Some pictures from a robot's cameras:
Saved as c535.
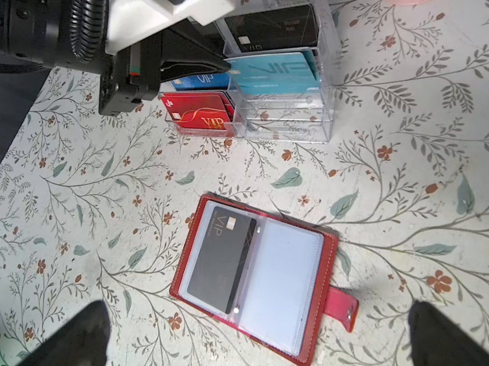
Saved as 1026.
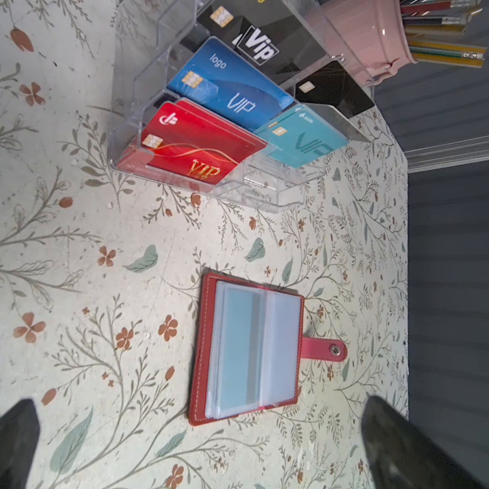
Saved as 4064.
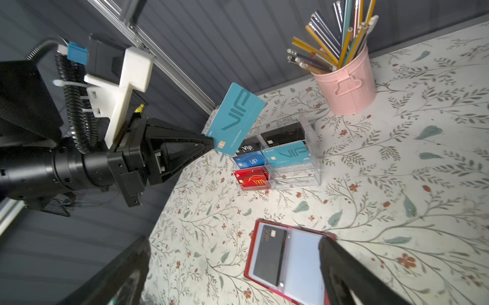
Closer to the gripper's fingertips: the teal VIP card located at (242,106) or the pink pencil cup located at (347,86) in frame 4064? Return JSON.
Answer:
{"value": "teal VIP card"}
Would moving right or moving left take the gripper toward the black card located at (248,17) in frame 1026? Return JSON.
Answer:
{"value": "right"}
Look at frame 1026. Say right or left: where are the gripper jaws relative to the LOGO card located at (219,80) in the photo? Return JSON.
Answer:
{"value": "left"}
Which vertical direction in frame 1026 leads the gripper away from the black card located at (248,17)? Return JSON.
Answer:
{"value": "down"}
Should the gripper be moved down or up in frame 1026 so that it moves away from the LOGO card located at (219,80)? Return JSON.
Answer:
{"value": "down"}
